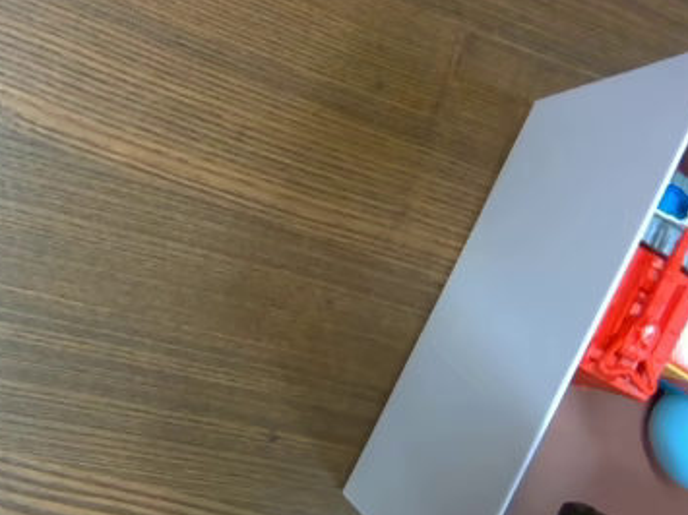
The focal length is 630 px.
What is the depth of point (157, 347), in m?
0.25
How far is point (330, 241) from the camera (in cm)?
25.9
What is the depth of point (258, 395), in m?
0.26
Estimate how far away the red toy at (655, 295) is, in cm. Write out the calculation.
Physical size ~ 5.8 cm
Opposite edges: (612, 389), (686, 229)
Size in pixels = sqrt((686 - 612)**2 + (389 - 229)**2) = 176 px
Distance from the camera = focal length * physical size / size in pixels = 630 * 5.8 / 176 = 20.8 cm
